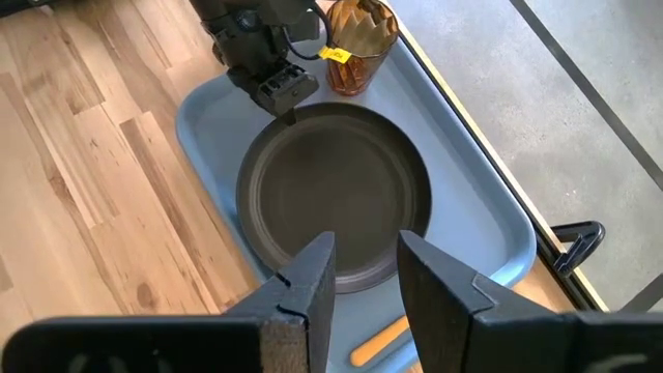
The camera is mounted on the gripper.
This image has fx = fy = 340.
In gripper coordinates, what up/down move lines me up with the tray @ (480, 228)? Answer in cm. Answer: down 16.6
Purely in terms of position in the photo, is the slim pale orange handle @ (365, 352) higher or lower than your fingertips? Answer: lower
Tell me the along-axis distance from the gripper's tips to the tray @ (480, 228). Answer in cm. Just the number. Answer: 33.2
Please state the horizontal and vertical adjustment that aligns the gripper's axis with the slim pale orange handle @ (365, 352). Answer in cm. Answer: right 2.2 and down 28.1
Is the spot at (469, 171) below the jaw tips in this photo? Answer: no
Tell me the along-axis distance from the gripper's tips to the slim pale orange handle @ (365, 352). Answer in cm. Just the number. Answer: 22.1
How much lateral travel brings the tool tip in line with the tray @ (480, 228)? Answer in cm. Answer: right 19.1
